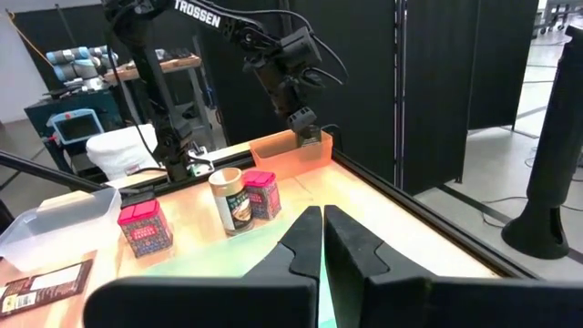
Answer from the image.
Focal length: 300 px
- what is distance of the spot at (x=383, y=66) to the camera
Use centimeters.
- 146 cm.
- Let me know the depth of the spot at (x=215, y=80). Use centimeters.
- 147 cm.
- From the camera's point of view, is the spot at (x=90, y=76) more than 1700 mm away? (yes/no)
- Yes.
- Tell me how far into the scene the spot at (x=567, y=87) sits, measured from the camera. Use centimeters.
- 111 cm.
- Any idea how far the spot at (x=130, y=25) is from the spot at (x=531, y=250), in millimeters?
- 1780 mm.
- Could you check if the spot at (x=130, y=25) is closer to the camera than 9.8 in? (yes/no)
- No.
